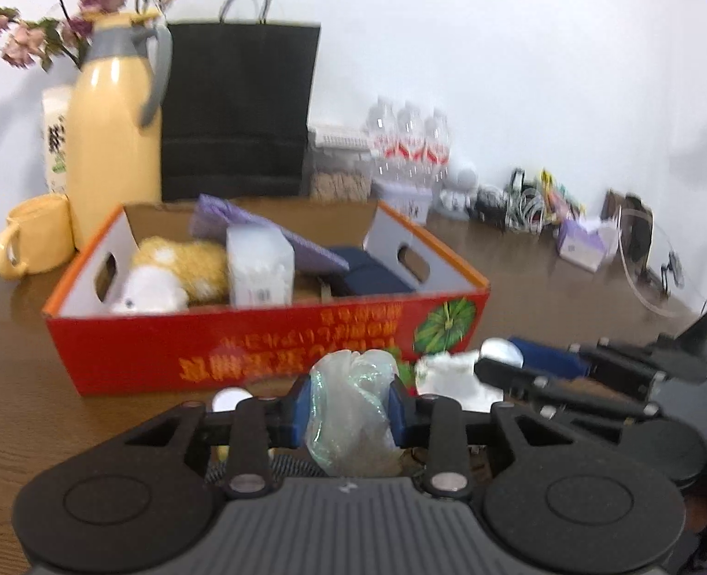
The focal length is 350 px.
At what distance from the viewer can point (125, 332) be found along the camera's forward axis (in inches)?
6.78

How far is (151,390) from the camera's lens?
0.203 meters

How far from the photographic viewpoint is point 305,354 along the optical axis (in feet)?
0.763

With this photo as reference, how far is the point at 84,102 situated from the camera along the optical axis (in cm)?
27.0

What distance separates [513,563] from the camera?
36 millimetres

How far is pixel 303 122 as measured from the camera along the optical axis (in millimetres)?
504

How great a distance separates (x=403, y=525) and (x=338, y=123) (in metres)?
0.695

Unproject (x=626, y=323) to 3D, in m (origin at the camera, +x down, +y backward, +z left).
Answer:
(0.054, -0.435, -0.448)

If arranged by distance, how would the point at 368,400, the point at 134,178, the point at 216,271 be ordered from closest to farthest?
the point at 368,400 → the point at 216,271 → the point at 134,178

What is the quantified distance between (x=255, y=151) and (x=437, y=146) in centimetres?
37.4

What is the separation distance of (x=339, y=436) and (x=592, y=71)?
46.29 inches

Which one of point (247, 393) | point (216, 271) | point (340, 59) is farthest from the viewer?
point (340, 59)

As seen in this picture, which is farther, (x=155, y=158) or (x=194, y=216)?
(x=155, y=158)

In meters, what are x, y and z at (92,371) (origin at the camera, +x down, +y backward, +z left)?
(0.055, -0.177, 0.174)

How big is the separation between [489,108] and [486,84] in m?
0.060

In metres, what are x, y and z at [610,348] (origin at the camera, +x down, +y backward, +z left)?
(0.038, -0.178, -0.169)

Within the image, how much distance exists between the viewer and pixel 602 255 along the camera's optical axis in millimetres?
602

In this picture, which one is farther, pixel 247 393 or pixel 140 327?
pixel 247 393

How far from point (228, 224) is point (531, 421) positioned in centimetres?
25.3

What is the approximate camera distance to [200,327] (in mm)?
190

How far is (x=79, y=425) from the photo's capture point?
0.542ft

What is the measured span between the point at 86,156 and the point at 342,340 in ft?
1.228

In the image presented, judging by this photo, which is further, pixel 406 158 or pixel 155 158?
pixel 406 158
